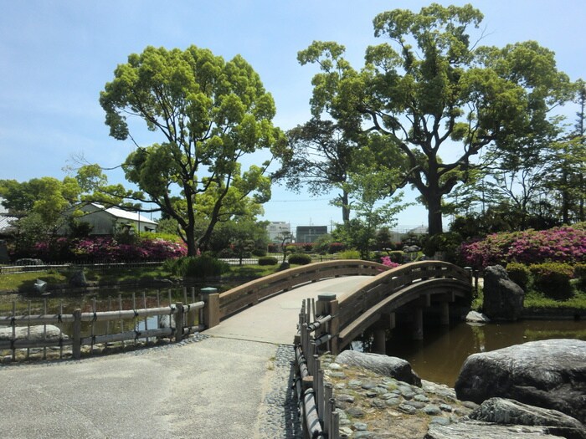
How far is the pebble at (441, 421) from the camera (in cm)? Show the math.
Opposite edges: (430, 421), (451, 421)
Actual span ≈ 27.6 cm
Span in the image = 451 - 430 = 21 px
Focal length ≈ 420 px
Distance = focal length * actual span / span in the image = 420 * 27.6 / 21 = 552.0 cm
